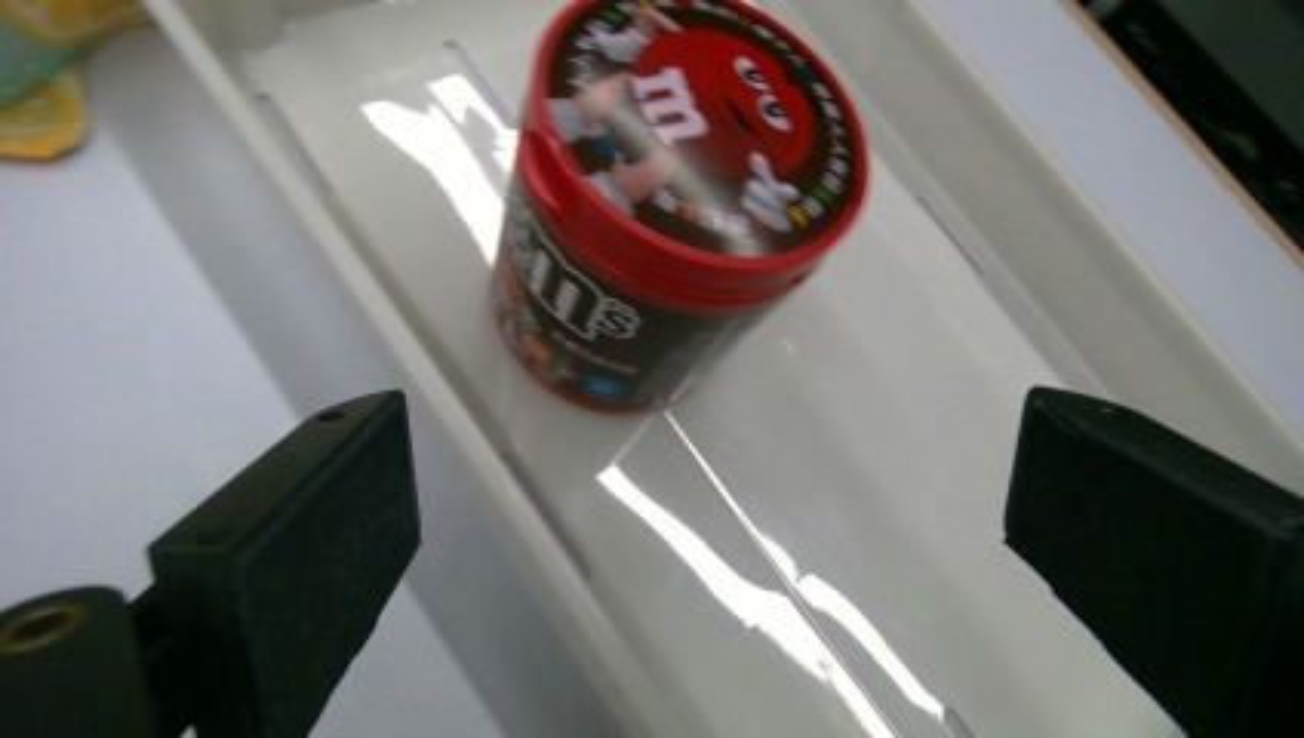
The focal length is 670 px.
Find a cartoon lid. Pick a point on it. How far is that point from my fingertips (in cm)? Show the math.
Where the fingertips would meet: pixel (703, 420), depth ≈ 11.2 cm
Cartoon lid: pixel (702, 118), depth ≈ 11.4 cm
Ahead = object depth - fingertip depth = 11.4 - 11.2 = 0.2 cm
Right of the fingertips ≈ 0.0 cm
Down from the fingertips ≈ -5.1 cm
Straight-line distance = sqrt(ahead^2 + right^2 + down^2) = sqrt(0.2^2 + 0.0^2 + (-5.1)^2) = 5.1 cm
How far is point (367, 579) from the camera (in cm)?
7.8
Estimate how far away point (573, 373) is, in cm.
15.3
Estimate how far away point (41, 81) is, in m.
0.153
